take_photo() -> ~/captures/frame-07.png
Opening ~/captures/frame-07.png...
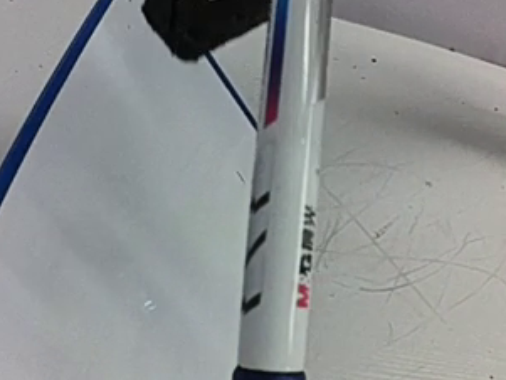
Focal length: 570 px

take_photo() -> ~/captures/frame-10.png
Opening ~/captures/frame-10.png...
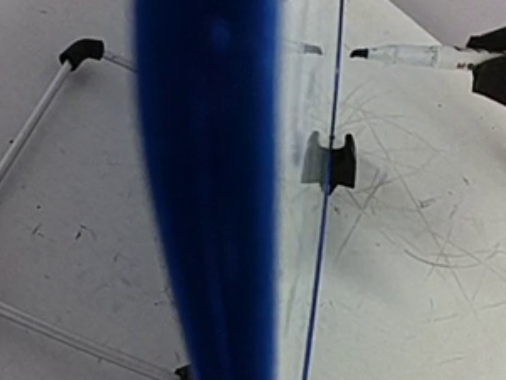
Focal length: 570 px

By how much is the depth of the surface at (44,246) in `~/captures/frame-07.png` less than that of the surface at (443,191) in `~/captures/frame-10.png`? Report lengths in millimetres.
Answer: 203 mm
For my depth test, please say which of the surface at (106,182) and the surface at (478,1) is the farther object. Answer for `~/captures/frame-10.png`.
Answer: The surface at (478,1)
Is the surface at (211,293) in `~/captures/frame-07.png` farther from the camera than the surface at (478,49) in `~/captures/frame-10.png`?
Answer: Yes
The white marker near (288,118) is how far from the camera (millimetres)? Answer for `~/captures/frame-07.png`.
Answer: 84 mm
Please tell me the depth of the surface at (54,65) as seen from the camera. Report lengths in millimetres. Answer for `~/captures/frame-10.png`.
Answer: 281 mm
